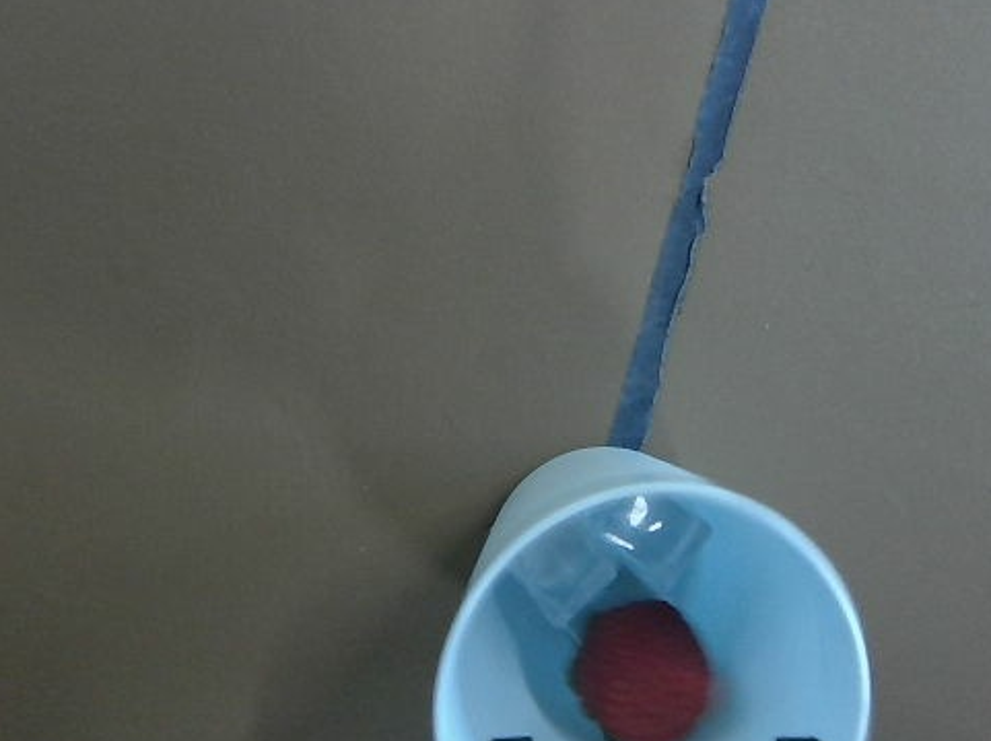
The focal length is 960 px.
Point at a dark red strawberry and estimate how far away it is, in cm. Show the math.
Position in the image: (641, 678)
Edges: (587, 709), (698, 645)
Apparent size = sqrt((698 - 587)^2 + (709 - 645)^2) = 128 px
Actual size: about 3.0 cm
Depth = focal length * actual size / apparent size = 960 * 3.0 / 128 = 22.5 cm
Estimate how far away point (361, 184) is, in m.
0.238
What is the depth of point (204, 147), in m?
0.232
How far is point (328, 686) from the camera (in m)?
0.241
